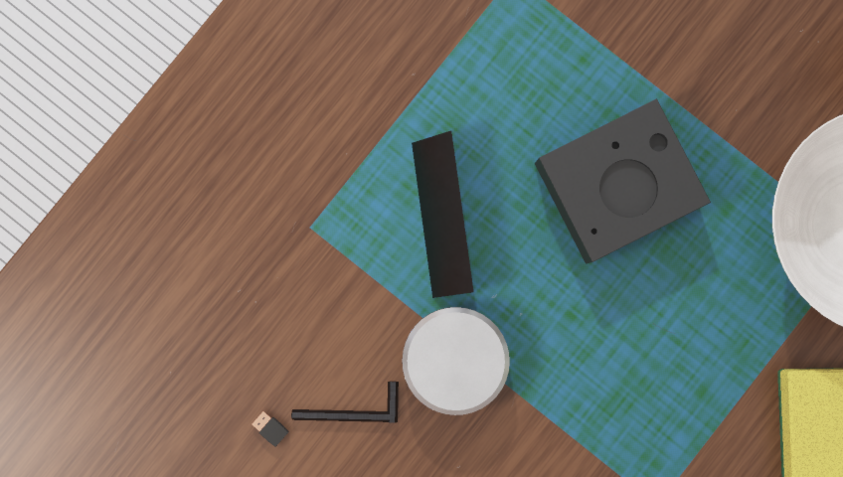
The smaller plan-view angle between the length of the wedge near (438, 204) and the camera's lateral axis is 82 deg.
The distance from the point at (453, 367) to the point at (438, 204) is 13 cm.
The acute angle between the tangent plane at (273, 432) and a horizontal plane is 0 deg.
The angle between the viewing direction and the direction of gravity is 4 deg.
